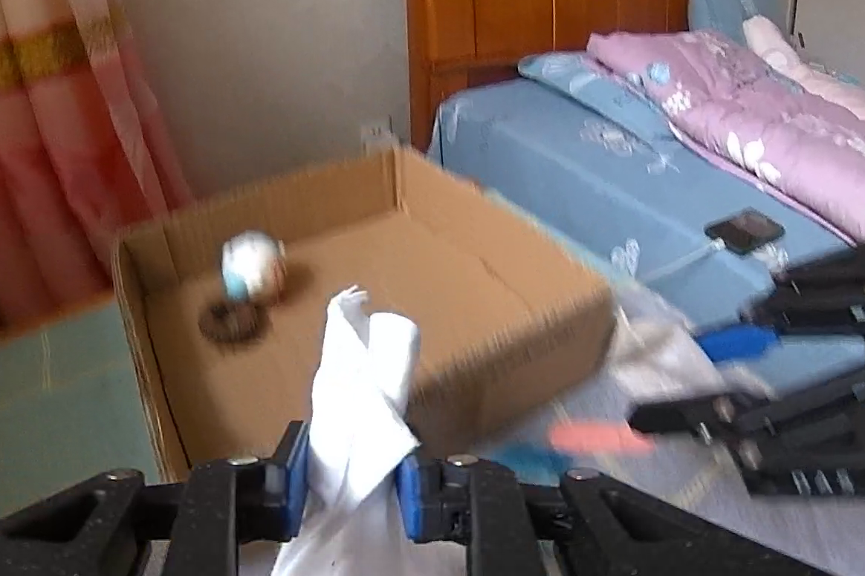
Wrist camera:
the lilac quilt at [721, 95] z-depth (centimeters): 87.1
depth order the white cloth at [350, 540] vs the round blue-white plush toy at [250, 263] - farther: round blue-white plush toy
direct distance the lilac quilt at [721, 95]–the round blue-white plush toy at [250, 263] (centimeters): 102.5
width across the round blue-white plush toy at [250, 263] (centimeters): 4.5
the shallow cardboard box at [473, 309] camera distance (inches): 14.8
